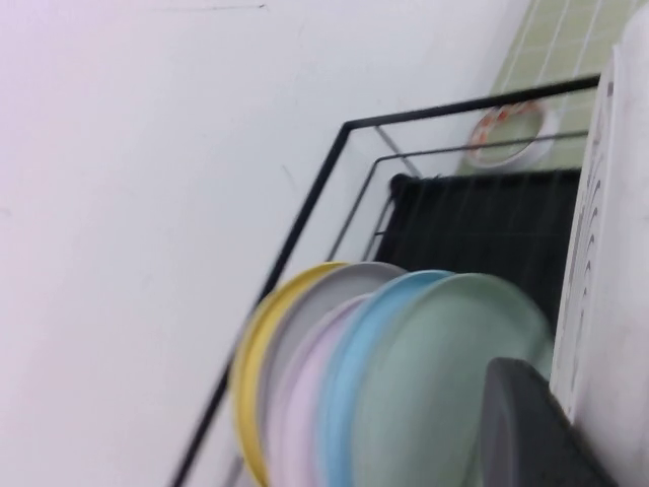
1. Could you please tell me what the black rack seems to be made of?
Metal wire, it seems.
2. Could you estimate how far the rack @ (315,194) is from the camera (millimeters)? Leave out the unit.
607
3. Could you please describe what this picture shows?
A tilted view shows a row of round, plate-like items in yellow, grey, pink, blue and green standing in a black wire rack, with a white surface alongside and part of a gripper at the edge.
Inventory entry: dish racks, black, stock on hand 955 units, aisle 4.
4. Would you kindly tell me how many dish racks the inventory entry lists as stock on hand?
955 units
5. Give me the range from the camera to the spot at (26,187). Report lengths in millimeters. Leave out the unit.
443
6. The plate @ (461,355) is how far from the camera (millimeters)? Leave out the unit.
388
